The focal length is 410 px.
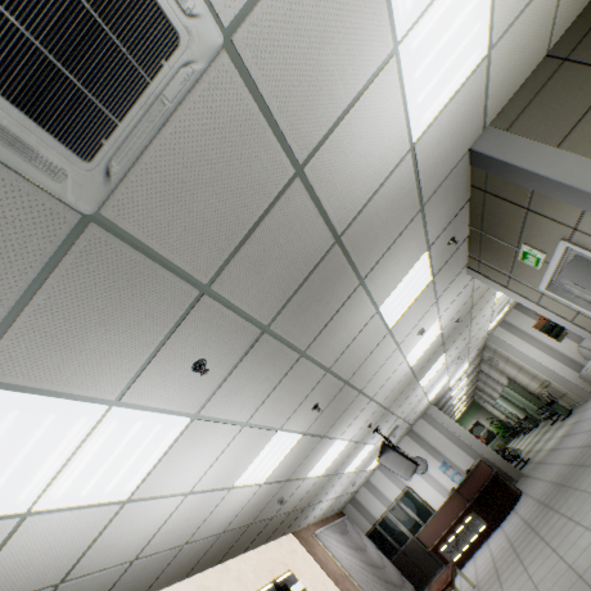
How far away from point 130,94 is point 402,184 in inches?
112

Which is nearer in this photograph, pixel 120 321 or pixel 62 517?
pixel 120 321

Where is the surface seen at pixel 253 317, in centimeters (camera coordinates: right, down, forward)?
(-36, 19, 338)

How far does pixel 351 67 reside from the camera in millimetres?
2616

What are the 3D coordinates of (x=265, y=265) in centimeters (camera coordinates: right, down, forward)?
(-24, -22, 307)

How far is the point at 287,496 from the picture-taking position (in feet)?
25.2

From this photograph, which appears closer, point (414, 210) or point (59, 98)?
point (59, 98)

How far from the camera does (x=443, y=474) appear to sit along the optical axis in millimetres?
14175

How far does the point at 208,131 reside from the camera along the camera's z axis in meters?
2.09

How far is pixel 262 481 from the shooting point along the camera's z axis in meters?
6.03

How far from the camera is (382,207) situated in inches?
155

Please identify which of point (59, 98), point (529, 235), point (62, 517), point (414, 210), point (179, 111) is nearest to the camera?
point (59, 98)

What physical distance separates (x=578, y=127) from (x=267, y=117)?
11.5ft

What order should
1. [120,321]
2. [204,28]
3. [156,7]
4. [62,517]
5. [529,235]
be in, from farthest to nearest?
[529,235]
[62,517]
[120,321]
[204,28]
[156,7]

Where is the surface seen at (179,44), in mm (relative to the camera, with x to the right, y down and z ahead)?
(-484, -1024, 1695)

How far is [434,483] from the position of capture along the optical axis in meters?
14.2

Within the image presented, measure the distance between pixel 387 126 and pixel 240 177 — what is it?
4.68ft

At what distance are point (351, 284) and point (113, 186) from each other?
2.94 m

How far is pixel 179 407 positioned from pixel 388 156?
2.68 meters

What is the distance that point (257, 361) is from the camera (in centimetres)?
382

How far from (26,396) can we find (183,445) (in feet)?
6.02

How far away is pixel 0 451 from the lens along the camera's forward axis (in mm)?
2155

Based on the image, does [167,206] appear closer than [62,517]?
Yes
